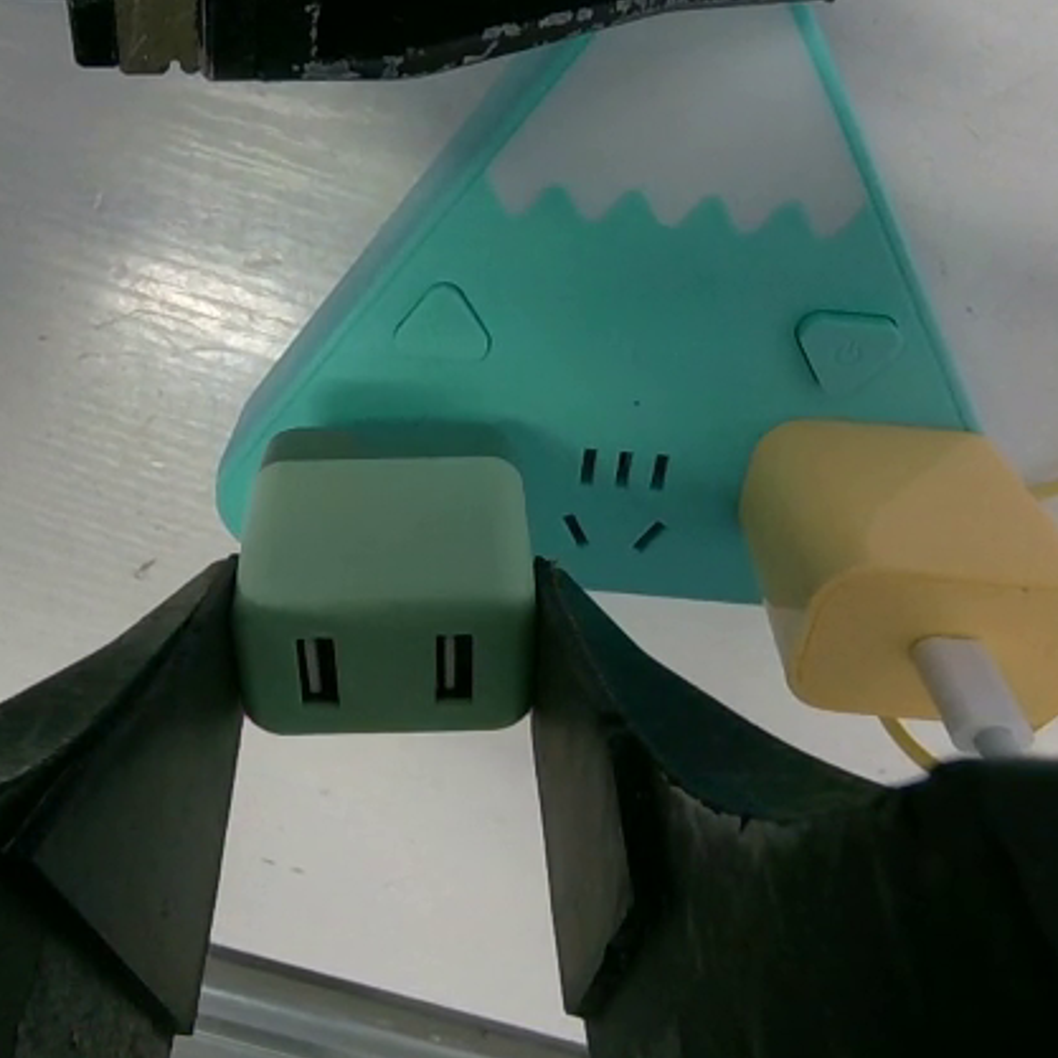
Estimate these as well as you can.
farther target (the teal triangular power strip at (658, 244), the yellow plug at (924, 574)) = teal triangular power strip
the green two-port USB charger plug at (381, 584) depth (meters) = 0.132
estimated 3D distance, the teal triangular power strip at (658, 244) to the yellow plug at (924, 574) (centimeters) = 6.1
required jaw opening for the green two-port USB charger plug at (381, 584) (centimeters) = 3.9
